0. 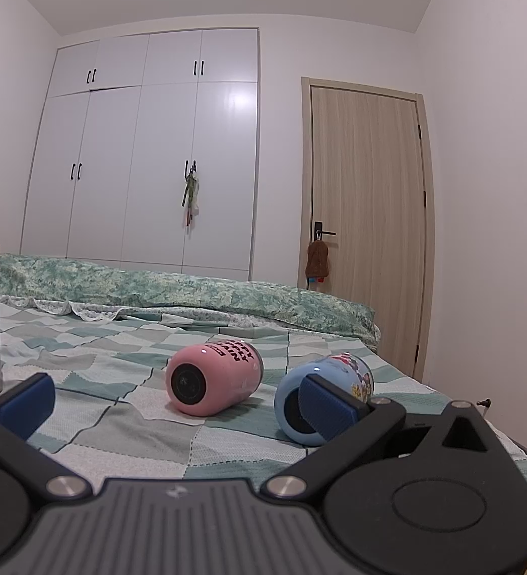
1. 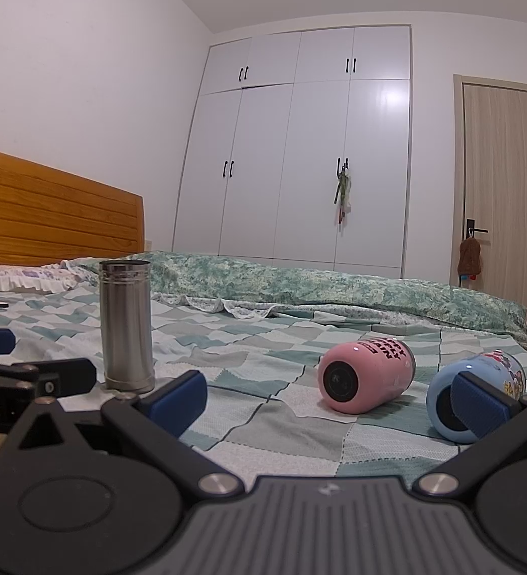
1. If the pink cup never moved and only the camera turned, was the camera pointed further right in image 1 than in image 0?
no
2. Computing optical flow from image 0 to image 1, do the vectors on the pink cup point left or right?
right
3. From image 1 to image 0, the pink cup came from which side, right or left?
right
